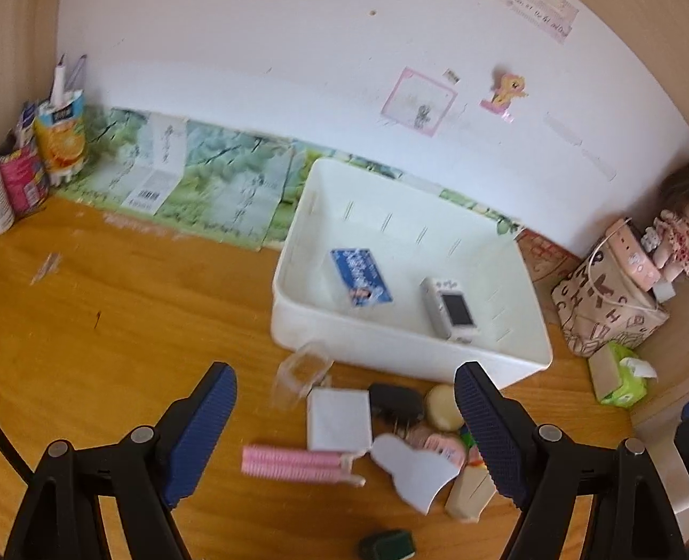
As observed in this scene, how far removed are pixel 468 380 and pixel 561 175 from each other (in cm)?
44.0

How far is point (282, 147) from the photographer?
1.302 ft

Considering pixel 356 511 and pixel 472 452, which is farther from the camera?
pixel 472 452

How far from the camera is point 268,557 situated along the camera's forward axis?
19.0cm

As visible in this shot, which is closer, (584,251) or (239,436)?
(239,436)

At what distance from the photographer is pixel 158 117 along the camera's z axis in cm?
36.3

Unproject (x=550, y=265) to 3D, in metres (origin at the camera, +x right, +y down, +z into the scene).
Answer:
(0.378, -0.027, 0.518)

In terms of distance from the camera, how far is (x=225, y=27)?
28.1 cm

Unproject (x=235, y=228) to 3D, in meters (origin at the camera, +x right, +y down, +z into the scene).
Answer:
(-0.140, -0.066, 0.403)

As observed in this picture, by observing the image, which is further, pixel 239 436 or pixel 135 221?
pixel 135 221

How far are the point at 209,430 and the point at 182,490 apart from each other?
24 millimetres

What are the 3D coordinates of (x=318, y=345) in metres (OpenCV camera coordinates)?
(-0.022, 0.055, 0.276)

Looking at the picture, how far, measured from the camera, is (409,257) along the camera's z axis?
473mm

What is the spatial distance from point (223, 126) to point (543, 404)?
1.909 feet

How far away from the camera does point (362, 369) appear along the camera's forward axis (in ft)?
1.106

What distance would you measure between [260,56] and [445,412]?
45.0cm

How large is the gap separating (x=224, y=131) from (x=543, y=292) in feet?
1.976

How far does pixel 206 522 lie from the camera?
0.194 meters

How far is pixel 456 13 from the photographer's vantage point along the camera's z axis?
0.839ft

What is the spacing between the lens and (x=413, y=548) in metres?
0.196

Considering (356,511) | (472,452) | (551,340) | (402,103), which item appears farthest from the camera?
(551,340)

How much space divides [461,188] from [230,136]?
323 mm

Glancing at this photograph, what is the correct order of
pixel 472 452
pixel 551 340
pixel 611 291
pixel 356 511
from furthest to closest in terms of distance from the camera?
1. pixel 551 340
2. pixel 611 291
3. pixel 472 452
4. pixel 356 511
